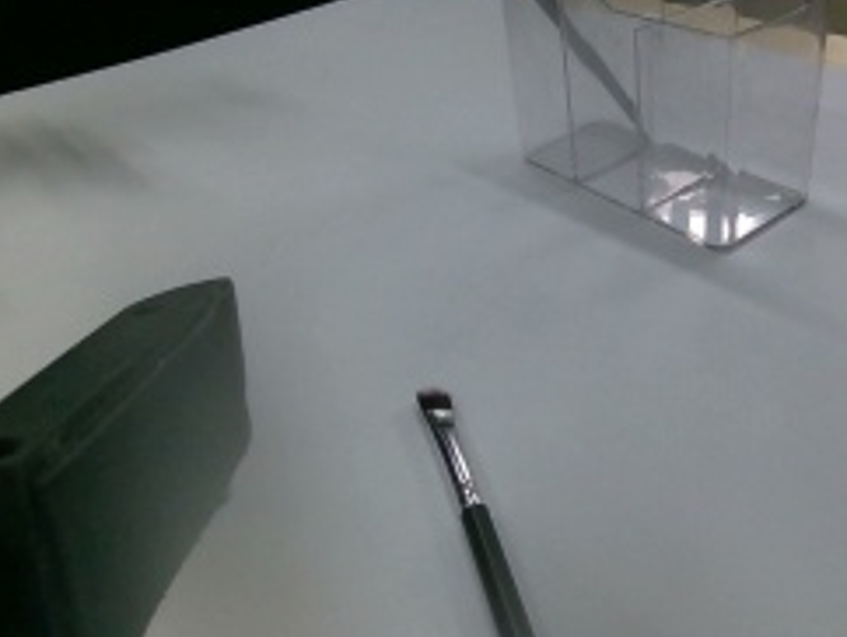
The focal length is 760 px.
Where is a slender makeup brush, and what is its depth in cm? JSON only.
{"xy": [512, 624], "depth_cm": 17.3}
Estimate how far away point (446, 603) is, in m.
0.182
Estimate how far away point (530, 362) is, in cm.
25.1
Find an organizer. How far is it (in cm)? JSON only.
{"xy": [621, 57], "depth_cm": 28.4}
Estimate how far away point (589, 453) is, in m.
0.217
